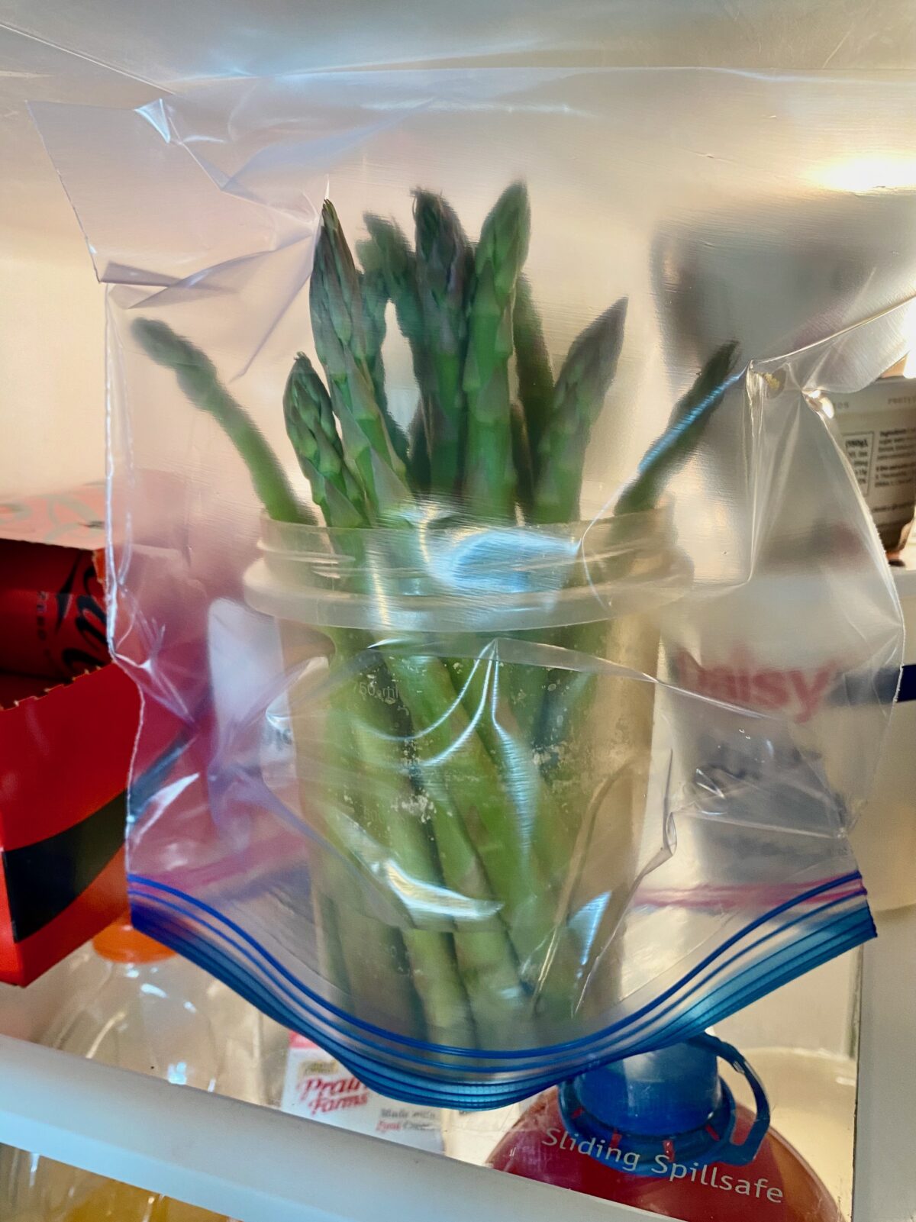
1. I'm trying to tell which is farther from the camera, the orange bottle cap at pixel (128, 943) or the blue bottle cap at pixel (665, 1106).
The orange bottle cap.
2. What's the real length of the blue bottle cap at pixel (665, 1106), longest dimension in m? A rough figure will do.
~0.05m.
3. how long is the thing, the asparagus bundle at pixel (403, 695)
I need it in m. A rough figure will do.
~0.19m.
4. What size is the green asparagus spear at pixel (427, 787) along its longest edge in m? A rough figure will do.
~0.15m.
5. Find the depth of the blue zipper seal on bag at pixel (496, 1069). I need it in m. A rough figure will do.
~0.31m.
